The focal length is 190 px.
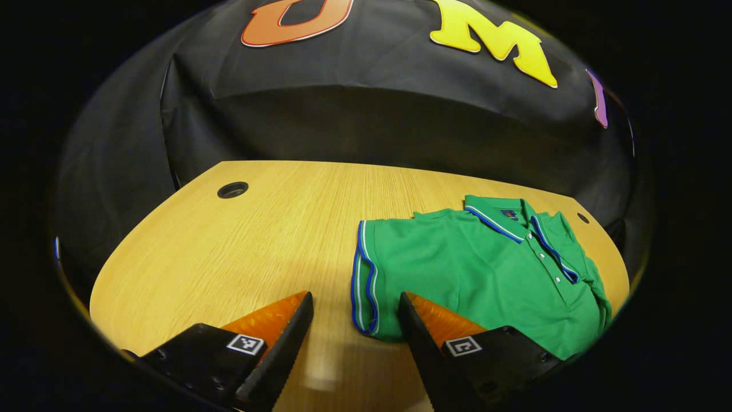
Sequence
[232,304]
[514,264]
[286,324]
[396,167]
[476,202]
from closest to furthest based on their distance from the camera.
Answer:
[286,324], [232,304], [514,264], [476,202], [396,167]

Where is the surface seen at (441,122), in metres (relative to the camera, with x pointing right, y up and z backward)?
(0.143, 0.182, -0.285)

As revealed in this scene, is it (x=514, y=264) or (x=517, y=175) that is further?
(x=517, y=175)

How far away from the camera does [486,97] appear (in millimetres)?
234

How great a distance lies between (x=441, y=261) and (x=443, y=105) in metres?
0.295

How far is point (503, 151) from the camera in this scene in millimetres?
315

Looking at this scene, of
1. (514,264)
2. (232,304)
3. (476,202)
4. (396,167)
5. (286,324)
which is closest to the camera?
(286,324)

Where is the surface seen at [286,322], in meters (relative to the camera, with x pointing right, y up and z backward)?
(-0.047, -0.077, -0.082)

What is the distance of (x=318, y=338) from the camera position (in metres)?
0.105

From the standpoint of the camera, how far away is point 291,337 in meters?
0.072

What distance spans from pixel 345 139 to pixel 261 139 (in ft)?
0.573

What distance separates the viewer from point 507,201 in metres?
0.271

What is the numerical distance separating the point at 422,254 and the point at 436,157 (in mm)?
256

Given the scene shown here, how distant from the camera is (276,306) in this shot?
0.096 meters

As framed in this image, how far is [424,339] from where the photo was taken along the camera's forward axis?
0.071 meters

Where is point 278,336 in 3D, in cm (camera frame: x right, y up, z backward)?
(-4.6, -7.8, -6.7)

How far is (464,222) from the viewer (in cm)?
22.2

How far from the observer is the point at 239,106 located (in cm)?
24.5

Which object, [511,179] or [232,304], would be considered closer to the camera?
[232,304]

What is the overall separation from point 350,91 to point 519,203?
39.4cm

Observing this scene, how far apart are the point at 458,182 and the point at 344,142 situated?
0.790 feet

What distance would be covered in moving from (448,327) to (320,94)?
370 millimetres

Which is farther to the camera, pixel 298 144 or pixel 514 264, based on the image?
pixel 298 144
